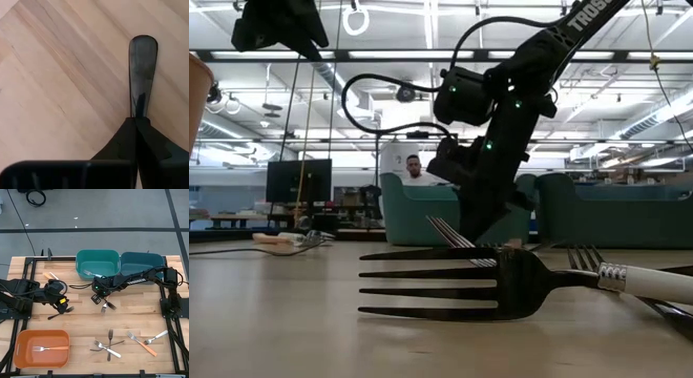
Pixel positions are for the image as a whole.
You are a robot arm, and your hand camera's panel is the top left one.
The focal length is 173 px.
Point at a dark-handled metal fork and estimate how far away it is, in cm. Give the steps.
Position in the image: (140, 70)
Edge pixels: (143, 35), (143, 116)
Apparent size = 116 - 35 = 81 px
Physical size ~ 4.9 cm
Distance = focal length * physical size / apparent size = 173 * 4.9 / 81 = 10.5 cm
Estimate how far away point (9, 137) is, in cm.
12.0
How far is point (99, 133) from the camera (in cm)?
11.1
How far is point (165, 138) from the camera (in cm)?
7.6
